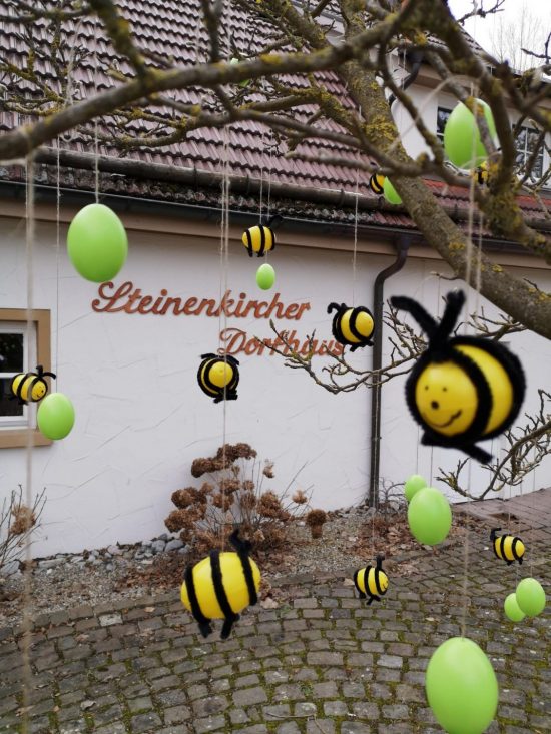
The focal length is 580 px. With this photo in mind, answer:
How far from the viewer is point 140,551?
222 inches

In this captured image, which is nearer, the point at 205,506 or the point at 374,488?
the point at 205,506

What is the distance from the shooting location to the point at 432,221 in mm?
2266

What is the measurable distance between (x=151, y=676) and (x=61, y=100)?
141 inches

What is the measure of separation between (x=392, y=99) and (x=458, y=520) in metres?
4.93

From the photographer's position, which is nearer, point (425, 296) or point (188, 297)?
point (188, 297)

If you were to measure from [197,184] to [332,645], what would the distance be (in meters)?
4.12

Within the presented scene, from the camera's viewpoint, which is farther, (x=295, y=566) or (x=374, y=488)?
(x=374, y=488)

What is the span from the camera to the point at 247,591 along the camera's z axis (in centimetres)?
160

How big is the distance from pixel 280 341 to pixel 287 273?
768mm

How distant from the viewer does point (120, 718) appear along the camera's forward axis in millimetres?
3309

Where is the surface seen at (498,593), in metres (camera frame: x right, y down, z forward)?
(1.96, 1.99, 5.05)

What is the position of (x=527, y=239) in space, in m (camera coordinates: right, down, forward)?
(0.72, -0.36, 1.64)

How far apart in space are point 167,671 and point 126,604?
1066mm

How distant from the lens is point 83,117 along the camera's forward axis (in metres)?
1.11

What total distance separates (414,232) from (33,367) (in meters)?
4.35

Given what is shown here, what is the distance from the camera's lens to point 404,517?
6719 mm

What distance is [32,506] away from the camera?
203 inches

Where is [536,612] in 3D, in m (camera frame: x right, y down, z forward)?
(1.26, 1.18, 2.77)

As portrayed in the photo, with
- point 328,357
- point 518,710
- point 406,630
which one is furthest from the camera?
point 328,357

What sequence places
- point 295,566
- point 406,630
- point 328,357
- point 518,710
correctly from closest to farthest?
point 518,710, point 406,630, point 295,566, point 328,357

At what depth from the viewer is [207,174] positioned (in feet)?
17.7

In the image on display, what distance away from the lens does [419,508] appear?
2.03m
